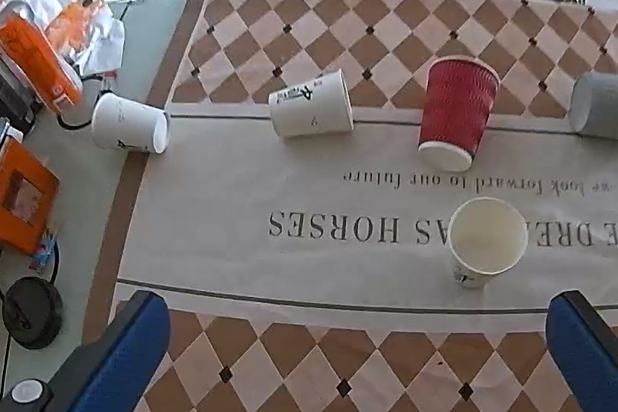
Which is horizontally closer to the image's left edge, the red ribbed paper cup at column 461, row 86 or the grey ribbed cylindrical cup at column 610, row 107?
the red ribbed paper cup
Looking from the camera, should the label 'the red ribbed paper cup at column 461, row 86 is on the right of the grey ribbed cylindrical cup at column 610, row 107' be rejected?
yes
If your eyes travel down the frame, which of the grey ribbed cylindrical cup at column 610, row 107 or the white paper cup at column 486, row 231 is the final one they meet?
the white paper cup
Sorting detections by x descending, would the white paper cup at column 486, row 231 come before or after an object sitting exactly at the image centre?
before
